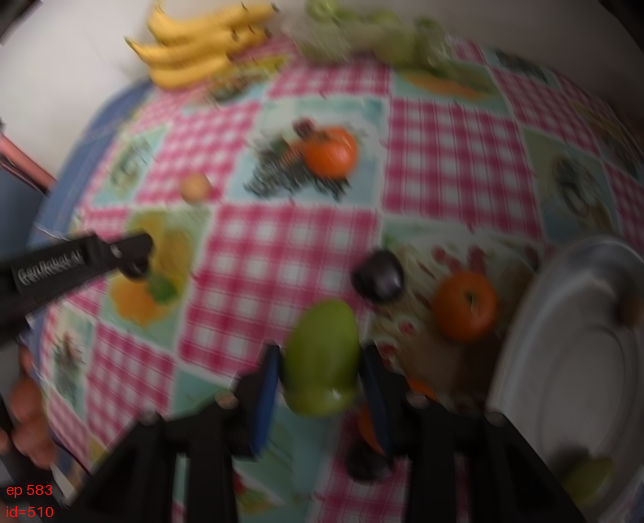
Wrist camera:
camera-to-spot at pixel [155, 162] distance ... 24 cm
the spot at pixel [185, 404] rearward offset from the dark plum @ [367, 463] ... 4 cm
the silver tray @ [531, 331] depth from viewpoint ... 12 cm
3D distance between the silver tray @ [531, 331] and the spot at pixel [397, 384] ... 11 cm
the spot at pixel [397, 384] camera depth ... 8 cm
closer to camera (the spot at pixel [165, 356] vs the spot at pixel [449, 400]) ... The spot at pixel [449, 400]
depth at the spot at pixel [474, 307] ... 11 cm
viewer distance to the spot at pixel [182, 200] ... 21 cm
